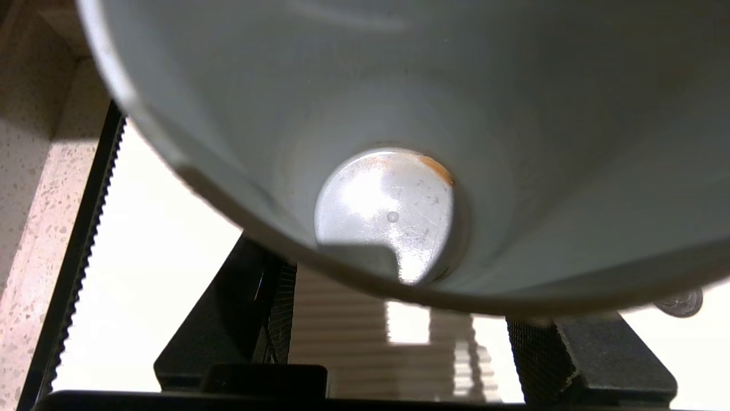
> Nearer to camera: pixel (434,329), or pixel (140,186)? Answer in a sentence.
Pixel (434,329) is closest.
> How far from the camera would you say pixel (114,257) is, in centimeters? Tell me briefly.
Estimated at 16.7 centimeters.
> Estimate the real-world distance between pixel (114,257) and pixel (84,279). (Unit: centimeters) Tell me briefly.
Best guess: 1.5 centimeters.
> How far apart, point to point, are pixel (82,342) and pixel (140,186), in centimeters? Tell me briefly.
About 7.2 centimeters apart.
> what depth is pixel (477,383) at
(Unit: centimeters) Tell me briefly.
14.7 centimeters or so.
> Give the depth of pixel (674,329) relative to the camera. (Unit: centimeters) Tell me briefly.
Roughly 27.6 centimeters.
